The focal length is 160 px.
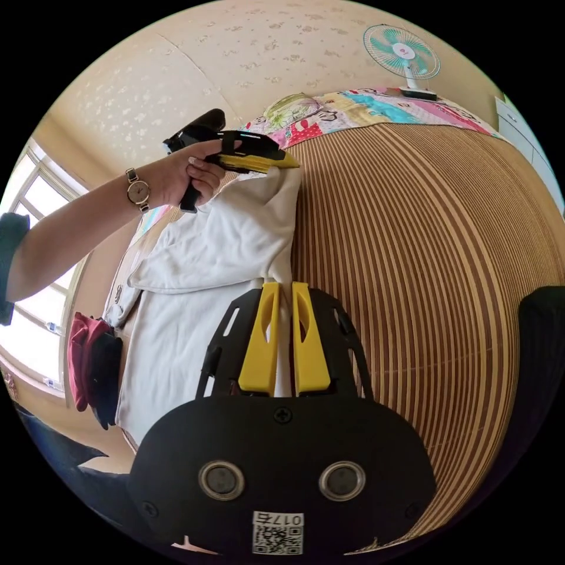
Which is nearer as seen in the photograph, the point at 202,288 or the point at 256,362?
the point at 256,362

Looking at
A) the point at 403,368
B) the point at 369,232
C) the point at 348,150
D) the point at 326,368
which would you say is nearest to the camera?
the point at 326,368

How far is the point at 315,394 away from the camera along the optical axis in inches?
2.30

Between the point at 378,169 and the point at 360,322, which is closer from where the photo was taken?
the point at 360,322

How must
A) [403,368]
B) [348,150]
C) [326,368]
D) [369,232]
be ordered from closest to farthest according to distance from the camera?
[326,368], [403,368], [369,232], [348,150]

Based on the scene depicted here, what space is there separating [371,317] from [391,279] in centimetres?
4.6

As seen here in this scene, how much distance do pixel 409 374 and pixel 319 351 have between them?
0.115 m

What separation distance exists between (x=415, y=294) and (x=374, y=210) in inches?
4.78

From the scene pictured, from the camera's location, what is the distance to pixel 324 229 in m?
0.204

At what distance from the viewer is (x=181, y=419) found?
39mm

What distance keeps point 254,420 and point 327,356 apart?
4.2cm

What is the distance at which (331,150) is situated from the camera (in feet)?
0.904

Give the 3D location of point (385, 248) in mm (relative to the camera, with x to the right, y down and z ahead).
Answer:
(115, -46, 162)

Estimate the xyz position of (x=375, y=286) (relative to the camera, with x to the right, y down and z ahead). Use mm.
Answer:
(95, -3, 154)

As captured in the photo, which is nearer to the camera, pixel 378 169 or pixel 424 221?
pixel 424 221

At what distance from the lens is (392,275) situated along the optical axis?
0.150 meters

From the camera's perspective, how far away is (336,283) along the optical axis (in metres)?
0.172

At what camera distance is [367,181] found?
204mm

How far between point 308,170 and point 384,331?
0.313 metres

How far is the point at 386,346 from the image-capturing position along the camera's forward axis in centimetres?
13.0

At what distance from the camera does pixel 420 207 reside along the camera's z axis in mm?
155

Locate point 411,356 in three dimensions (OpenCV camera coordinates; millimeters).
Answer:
(117, 62, 115)

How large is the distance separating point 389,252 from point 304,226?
0.387ft
